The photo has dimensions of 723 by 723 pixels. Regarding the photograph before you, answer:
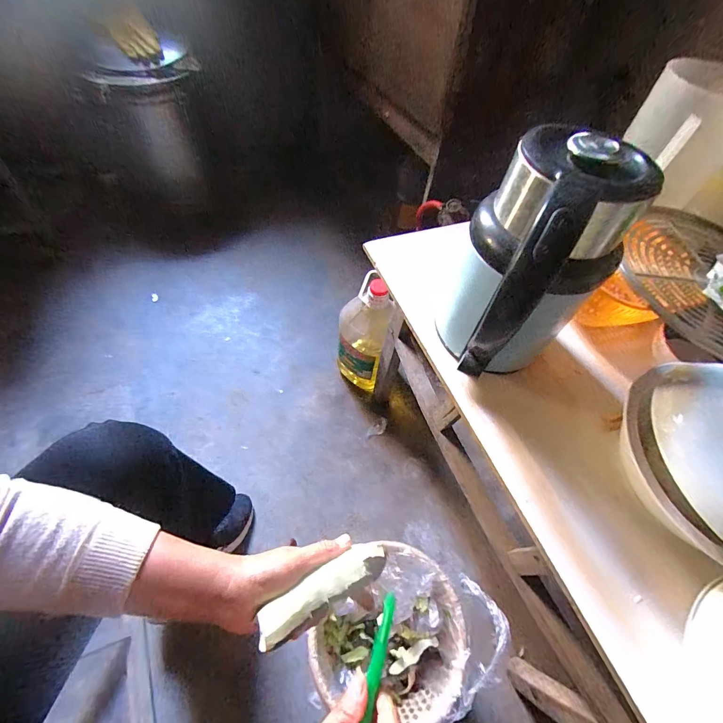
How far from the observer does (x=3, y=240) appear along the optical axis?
3.983ft

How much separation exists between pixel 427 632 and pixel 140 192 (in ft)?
5.455

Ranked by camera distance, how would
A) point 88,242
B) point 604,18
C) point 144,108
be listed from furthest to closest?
point 88,242, point 144,108, point 604,18

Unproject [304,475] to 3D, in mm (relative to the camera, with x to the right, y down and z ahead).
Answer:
(-147, 292, 893)

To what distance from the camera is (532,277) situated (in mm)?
269

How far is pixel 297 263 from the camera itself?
127.7 centimetres

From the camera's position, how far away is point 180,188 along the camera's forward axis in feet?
4.131

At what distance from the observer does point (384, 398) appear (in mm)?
985

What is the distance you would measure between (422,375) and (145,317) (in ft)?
3.244

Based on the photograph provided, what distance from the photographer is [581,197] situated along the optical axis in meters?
0.244

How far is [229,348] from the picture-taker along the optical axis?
1084mm

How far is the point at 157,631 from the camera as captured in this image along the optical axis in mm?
682

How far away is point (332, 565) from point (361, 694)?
0.100 meters

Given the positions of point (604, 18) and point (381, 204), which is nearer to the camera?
point (604, 18)

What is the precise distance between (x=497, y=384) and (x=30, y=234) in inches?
65.50

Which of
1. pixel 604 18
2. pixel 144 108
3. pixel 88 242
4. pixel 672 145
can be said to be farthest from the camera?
pixel 88 242

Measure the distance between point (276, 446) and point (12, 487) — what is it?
639 mm

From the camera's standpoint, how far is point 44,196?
1.233 meters

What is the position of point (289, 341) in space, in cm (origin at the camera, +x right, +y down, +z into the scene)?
(-22.6, -6.3, 109.9)

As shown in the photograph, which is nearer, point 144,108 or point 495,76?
point 495,76

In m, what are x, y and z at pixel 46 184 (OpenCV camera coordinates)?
(-1.110, -0.625, 1.229)

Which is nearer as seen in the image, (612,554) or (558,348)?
(612,554)

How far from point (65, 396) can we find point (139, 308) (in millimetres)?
370
